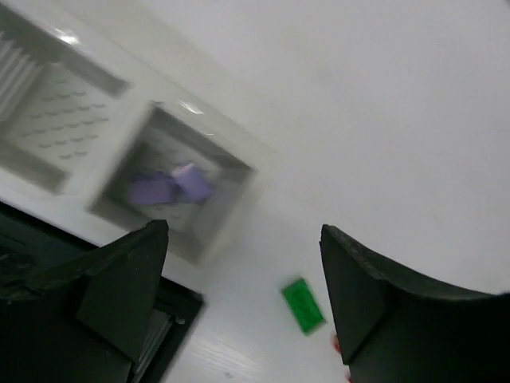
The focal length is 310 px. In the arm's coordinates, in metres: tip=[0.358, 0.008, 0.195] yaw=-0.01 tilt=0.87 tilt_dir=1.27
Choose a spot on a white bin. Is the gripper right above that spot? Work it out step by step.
White bin: pixel (171, 187)
Going straight down, the gripper lands at: (200, 203)
Error right in the picture ≈ -0.023 m
Error up in the picture ≈ 0.014 m
Picture right, in the arm's axes = (cos(yaw), sin(yaw)) = (cos(-0.01), sin(-0.01)) = (1.000, -0.010)
Picture up, in the arm's axes = (-sin(yaw), cos(yaw)) = (0.010, 1.000)
Move = error right * picture right + error up * picture up = -0.023 * (1.000, -0.010) + 0.014 * (0.010, 1.000) = (-0.023, 0.014) m
Target = tip + move = (0.358, 0.008) + (-0.023, 0.014) = (0.335, 0.022) m
Distance to move = sqrt((-0.023)^2 + 0.014^2) = 0.027 m
Lined up (within 0.02 m)? 0.027 >= 0.02, so no
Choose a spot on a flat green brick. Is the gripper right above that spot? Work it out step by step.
Flat green brick: pixel (303, 305)
Going straight down, the gripper lands at: (200, 203)
Error right in the picture ≈ 0.127 m
Error up in the picture ≈ -0.126 m
Picture right, in the arm's axes = (cos(yaw), sin(yaw)) = (cos(-0.01), sin(-0.01)) = (1.000, -0.010)
Picture up, in the arm's axes = (-sin(yaw), cos(yaw)) = (0.010, 1.000)
Move = error right * picture right + error up * picture up = 0.127 * (1.000, -0.010) + (-0.126) * (0.010, 1.000) = (0.126, -0.127) m
Target = tip + move = (0.358, 0.008) + (0.126, -0.127) = (0.484, -0.119) m
Distance to move = sqrt(0.126^2 + (-0.127)^2) = 0.179 m
Lined up (within 0.02 m)? 0.179 >= 0.02, so no
